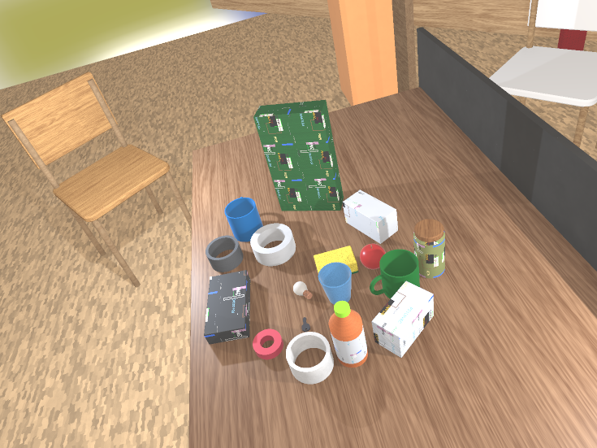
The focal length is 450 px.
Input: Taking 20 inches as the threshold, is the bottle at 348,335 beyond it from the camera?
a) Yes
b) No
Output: a) Yes
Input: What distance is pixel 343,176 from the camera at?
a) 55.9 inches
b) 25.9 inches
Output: a) 55.9 inches
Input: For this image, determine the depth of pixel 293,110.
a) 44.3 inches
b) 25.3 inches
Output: a) 44.3 inches
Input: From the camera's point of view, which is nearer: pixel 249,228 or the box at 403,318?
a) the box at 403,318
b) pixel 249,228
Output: a) the box at 403,318
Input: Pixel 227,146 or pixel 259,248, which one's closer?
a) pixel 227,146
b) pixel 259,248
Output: b) pixel 259,248
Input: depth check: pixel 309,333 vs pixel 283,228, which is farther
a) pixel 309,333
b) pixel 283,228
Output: b) pixel 283,228
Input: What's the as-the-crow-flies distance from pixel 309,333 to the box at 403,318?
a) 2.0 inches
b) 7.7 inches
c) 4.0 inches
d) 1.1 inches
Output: b) 7.7 inches
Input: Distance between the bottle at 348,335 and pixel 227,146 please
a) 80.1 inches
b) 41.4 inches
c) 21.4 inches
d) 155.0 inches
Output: b) 41.4 inches
